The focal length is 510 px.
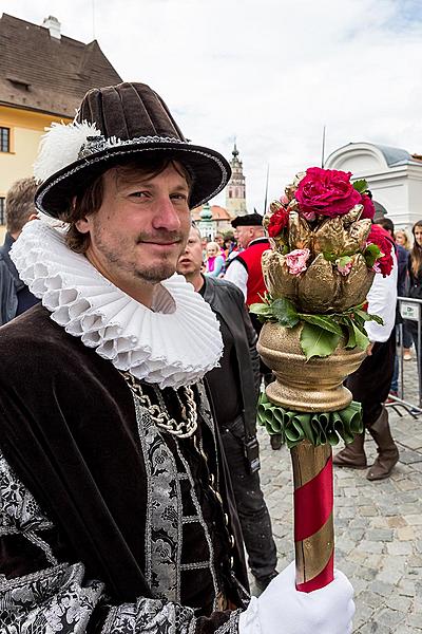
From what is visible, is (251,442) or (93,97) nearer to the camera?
(93,97)

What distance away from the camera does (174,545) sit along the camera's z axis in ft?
4.25

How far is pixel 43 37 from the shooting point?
27.2m

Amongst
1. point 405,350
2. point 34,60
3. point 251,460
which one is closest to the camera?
point 251,460

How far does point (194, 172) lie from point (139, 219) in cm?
38

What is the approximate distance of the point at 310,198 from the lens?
93 cm

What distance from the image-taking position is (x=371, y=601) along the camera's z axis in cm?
279

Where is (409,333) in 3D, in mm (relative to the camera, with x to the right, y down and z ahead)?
(2461, 202, 6285)

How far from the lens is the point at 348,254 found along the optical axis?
926 mm

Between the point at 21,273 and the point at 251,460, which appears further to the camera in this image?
the point at 251,460

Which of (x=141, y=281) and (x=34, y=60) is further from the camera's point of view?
(x=34, y=60)

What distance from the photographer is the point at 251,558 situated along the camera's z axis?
290 cm

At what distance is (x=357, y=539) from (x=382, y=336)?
145cm

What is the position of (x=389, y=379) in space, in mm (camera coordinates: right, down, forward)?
(1429, 502, 4059)

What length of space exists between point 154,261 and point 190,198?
520 millimetres

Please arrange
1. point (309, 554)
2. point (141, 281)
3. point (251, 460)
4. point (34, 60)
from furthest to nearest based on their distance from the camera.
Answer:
point (34, 60) → point (251, 460) → point (141, 281) → point (309, 554)

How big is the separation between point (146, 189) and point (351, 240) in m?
0.70

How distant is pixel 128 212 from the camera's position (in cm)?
141

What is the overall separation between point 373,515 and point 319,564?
3.00 metres

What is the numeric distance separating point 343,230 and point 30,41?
30.8 metres

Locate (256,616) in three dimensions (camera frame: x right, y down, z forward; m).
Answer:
(0.10, 0.63, 1.07)

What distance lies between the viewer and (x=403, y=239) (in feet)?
27.7

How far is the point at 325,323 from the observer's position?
0.90 metres
